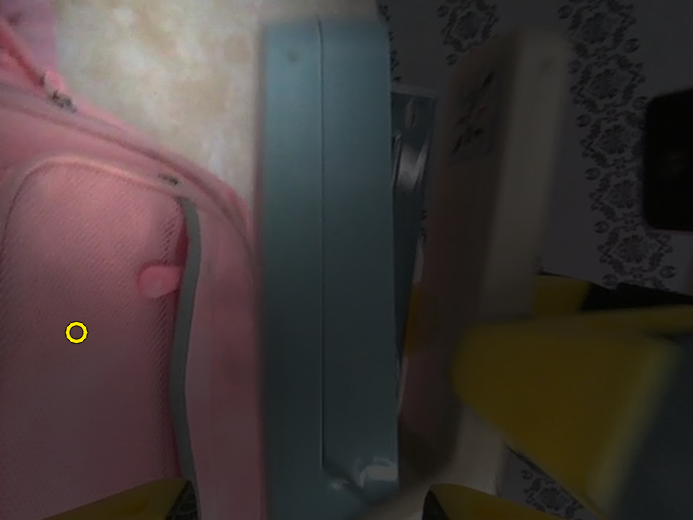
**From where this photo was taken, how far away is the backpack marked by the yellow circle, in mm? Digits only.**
218

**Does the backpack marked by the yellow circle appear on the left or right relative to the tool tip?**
left

